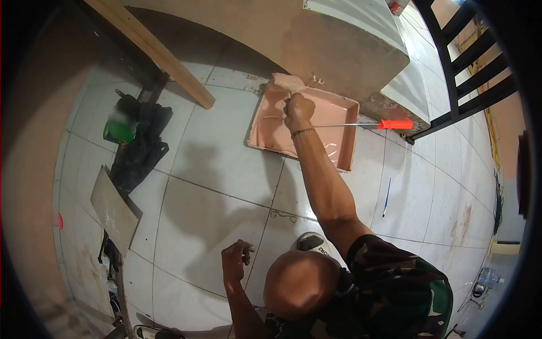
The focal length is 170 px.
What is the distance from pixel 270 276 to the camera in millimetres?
239

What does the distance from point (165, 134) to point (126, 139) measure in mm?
200

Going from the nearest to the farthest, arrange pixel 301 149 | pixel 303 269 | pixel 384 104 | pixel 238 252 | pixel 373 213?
pixel 303 269 < pixel 301 149 < pixel 238 252 < pixel 384 104 < pixel 373 213

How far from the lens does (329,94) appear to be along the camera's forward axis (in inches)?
22.03

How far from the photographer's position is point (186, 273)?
1.830 feet

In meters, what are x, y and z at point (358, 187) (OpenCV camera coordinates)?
(0.353, 0.047, 0.584)

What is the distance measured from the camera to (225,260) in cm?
39.7

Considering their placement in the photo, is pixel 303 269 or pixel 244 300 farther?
pixel 244 300

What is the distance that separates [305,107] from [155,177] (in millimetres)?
606

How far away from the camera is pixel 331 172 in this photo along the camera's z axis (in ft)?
1.040

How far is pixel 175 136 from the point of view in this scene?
24.38 inches

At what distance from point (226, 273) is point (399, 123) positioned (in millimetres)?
759

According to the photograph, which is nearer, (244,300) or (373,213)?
(244,300)

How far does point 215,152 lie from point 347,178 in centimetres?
48.7

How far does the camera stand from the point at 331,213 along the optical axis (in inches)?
12.19

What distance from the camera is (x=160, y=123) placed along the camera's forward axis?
1.808 ft

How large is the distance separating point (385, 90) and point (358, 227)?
0.488m

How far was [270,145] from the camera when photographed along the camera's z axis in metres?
0.573

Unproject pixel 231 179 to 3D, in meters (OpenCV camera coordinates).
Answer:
(-0.116, 0.016, 0.601)

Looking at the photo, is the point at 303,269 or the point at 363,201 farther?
the point at 363,201

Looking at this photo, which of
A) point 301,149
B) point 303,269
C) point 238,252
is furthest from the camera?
point 238,252

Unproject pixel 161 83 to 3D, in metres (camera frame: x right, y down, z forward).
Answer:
(-0.478, -0.422, 0.623)

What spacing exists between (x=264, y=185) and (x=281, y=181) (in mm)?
58
